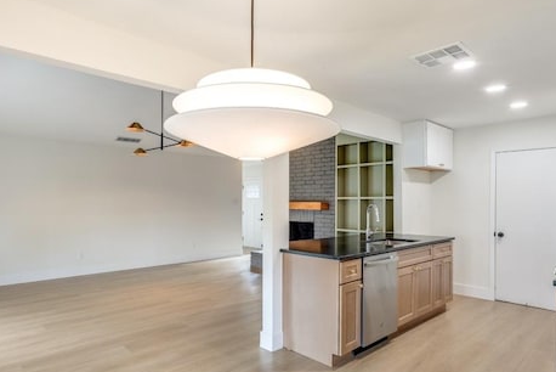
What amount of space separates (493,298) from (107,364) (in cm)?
501

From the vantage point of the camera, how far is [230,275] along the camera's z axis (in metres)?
6.58

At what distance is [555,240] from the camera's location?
15.5 feet

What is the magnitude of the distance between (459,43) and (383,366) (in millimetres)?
2589

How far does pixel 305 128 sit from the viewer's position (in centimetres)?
127

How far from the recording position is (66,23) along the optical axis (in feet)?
6.85

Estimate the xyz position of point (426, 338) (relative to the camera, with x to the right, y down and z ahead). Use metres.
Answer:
(1.49, 1.55, 3.65)

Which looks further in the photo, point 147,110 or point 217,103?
point 147,110

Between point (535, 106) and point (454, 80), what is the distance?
5.37 ft

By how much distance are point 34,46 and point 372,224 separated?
4.74 metres

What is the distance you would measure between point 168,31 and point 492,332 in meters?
4.24

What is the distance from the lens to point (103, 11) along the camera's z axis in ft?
6.87

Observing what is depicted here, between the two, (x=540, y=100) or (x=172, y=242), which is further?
(x=172, y=242)

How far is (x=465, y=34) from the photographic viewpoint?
2.56 metres

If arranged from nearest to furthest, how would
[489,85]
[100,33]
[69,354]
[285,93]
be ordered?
[285,93] < [100,33] < [69,354] < [489,85]

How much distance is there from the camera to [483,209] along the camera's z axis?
17.3ft

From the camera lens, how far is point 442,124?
5282mm

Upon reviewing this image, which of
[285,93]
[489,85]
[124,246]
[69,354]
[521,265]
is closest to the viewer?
[285,93]

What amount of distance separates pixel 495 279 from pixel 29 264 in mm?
7364

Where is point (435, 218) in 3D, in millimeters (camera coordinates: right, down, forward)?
(2420, 516, 5712)

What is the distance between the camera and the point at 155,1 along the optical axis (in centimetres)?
203

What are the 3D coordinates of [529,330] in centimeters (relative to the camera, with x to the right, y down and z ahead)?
(269, 156, 398)

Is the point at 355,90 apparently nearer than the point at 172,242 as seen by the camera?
Yes
